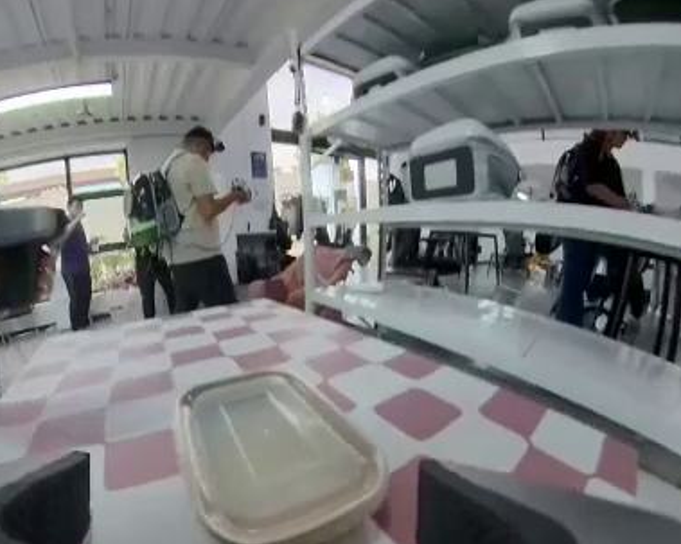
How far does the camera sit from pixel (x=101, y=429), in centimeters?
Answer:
17.3 centimeters
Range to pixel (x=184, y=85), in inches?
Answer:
115.3 inches
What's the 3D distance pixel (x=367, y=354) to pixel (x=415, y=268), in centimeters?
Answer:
190.5 centimeters
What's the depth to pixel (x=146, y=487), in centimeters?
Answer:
12.6 centimeters
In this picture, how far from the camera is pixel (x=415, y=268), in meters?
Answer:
2.234 meters
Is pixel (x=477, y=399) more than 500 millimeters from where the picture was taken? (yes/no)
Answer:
no
